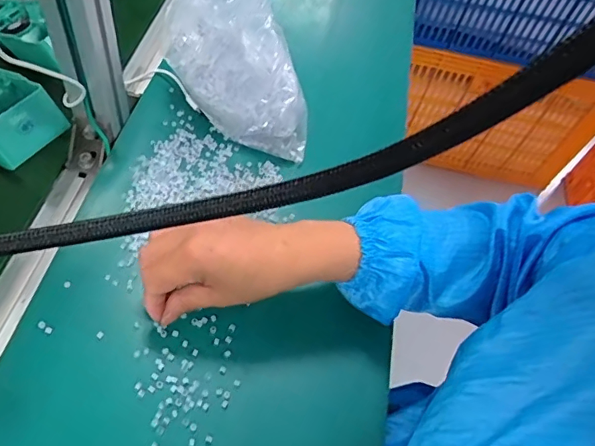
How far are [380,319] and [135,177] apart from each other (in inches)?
10.46

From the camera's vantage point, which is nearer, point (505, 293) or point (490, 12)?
point (505, 293)

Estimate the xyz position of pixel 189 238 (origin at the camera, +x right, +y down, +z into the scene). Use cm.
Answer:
(-7.8, 1.1, 35.2)

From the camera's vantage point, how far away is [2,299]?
0.400m

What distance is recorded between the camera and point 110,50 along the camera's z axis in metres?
0.424

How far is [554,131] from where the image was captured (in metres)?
1.382

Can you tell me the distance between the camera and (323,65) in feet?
2.858

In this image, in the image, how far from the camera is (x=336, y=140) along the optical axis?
93.8 centimetres

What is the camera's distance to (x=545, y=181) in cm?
153.4

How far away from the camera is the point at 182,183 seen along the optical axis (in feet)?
1.568

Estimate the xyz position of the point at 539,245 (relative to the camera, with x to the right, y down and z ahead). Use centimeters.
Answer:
(17.5, 1.6, 37.5)

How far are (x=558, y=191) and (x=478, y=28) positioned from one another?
641 millimetres

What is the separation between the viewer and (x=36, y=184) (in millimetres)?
460

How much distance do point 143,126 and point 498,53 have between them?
1.050m

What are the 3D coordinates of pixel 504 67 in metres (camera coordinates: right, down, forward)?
(0.505, -0.383, 1.241)

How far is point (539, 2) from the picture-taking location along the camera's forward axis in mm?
1097

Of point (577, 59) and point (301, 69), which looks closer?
point (301, 69)

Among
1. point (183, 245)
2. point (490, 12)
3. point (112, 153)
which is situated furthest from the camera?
point (490, 12)

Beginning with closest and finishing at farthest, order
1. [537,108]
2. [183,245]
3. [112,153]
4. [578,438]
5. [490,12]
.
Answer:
1. [578,438]
2. [183,245]
3. [112,153]
4. [490,12]
5. [537,108]

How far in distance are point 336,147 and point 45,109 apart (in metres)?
0.577

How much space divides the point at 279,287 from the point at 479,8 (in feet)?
3.393

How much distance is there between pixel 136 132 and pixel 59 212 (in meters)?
0.114

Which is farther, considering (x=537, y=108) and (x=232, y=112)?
(x=537, y=108)
